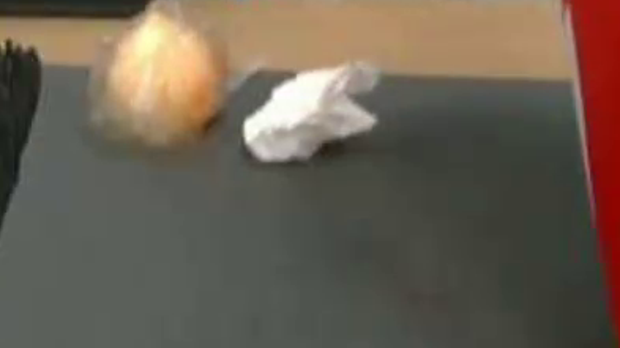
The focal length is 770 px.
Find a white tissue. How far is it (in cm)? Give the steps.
Pixel: (310, 111)
Edges: (296, 76), (327, 142)
Span in pixels = √((327 − 296)² + (142 − 76)²) = 73 px
Real span ≈ 4.3 cm
Distance = focal length × real span / span in pixels = 770 × 4.3 / 73 = 45.4 cm
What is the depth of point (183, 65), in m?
0.502
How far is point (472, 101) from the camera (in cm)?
55.6
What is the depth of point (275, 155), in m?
0.466
